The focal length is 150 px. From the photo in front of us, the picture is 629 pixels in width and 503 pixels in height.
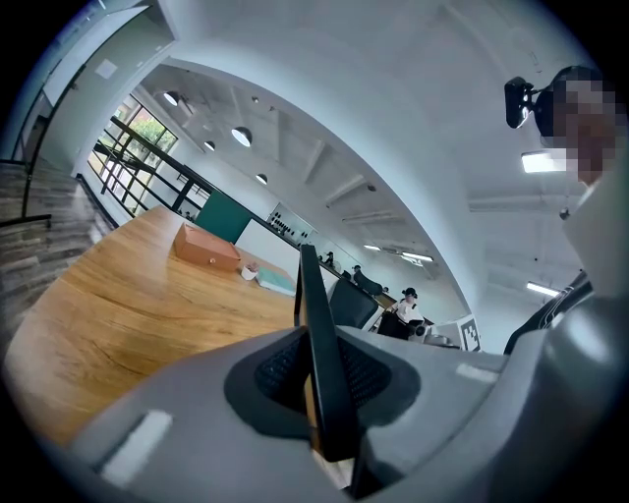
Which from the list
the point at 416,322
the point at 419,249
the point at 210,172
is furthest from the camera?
the point at 210,172

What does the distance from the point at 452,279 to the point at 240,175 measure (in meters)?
7.466

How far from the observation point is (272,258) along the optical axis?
1.220 meters

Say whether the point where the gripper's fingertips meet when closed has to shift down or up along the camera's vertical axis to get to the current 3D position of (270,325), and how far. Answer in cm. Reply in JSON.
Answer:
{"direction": "down", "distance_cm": 18.4}

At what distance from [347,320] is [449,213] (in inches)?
91.65

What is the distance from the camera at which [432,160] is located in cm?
161.7

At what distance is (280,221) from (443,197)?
20.766 ft

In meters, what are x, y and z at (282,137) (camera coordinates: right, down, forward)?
(-0.922, -3.219, 3.468)

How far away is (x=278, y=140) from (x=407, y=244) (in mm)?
5282

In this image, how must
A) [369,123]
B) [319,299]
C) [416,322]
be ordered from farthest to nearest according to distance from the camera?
[369,123] > [416,322] > [319,299]

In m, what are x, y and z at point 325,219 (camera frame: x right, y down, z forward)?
(0.447, -1.449, 6.440)

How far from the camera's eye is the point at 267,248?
120.1 centimetres

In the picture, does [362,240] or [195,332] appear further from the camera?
[362,240]

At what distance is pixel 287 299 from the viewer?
72.2cm

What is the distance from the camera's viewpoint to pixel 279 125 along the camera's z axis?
303.8 centimetres

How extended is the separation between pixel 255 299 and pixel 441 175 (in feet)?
9.178

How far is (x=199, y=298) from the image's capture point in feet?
1.058

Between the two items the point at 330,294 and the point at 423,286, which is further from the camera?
the point at 423,286

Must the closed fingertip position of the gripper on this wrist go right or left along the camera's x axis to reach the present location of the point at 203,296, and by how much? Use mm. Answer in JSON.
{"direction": "left", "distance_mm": 315}

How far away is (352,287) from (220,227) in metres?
1.315

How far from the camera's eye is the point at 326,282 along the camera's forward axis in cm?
138.6

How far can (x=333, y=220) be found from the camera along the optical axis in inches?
255.82

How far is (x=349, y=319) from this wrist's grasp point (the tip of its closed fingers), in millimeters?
1397

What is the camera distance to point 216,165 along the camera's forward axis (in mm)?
4953

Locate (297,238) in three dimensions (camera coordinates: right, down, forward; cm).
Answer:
(-89.2, -68.3, 712.0)

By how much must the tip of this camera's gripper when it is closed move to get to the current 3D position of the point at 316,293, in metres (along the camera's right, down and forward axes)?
(-0.007, -0.022, 0.000)
